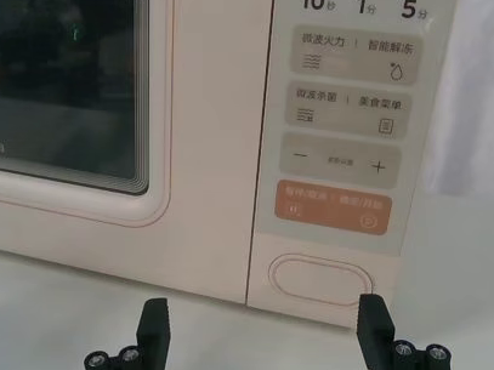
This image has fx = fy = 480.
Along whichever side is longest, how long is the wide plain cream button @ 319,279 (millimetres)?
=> around 56mm
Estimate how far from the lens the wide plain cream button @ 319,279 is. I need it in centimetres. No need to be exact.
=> around 26cm
